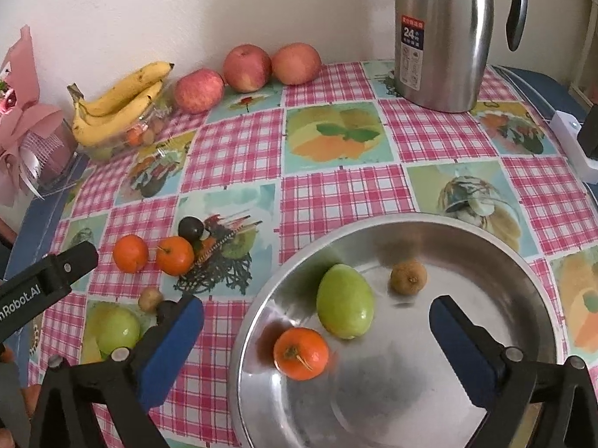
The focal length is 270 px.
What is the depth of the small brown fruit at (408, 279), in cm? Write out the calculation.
Physical size ≈ 2.5 cm
Edge pixels: (408, 260), (408, 295)
Size in the image = 295 − 260 = 35 px
Distance from the camera = focal length × physical size ÷ size in the image = 270 × 2.5 ÷ 35 = 19.3 cm
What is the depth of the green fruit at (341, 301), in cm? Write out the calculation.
Physical size ≈ 3.8 cm
Edge pixels: (316, 301), (374, 301)
Size in the image = 374 − 316 = 58 px
Distance from the camera = focal length × physical size ÷ size in the image = 270 × 3.8 ÷ 58 = 17.7 cm
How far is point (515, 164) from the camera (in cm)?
23.9
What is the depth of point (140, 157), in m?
0.341
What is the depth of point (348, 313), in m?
0.161
